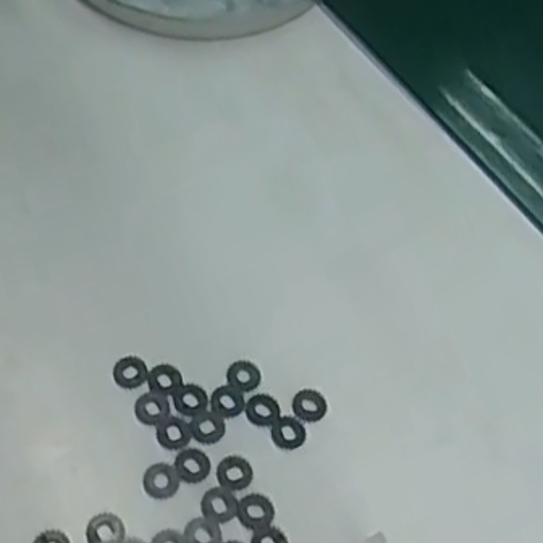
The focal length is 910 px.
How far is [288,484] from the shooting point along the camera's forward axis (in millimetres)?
272

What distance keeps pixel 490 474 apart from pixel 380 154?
0.411 feet

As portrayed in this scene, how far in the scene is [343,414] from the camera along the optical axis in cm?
28.9

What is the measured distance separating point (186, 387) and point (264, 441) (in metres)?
0.03

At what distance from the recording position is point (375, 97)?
0.36 m

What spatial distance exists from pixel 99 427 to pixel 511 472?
12.6 cm

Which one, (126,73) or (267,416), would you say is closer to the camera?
(267,416)

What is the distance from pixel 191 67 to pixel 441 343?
0.481ft

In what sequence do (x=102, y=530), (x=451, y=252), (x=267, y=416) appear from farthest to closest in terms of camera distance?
1. (x=451, y=252)
2. (x=267, y=416)
3. (x=102, y=530)

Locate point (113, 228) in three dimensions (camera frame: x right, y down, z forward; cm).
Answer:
(-5.4, -1.5, 30.9)

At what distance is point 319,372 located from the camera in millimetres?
296

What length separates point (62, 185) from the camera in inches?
12.43

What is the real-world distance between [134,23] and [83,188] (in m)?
0.09

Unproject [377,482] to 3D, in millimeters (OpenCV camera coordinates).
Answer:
(31, 62, 274)

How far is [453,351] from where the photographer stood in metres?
0.31

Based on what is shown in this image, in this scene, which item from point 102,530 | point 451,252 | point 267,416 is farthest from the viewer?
point 451,252

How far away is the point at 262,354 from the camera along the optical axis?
0.966 feet

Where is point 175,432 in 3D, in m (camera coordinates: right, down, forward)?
(-0.029, 0.049, 0.277)

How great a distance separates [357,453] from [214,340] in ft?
0.19

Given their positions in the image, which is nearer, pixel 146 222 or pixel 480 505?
pixel 480 505

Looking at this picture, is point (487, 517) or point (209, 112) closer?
point (487, 517)

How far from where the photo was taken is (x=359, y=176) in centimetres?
33.9

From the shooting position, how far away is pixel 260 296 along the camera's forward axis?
305 mm
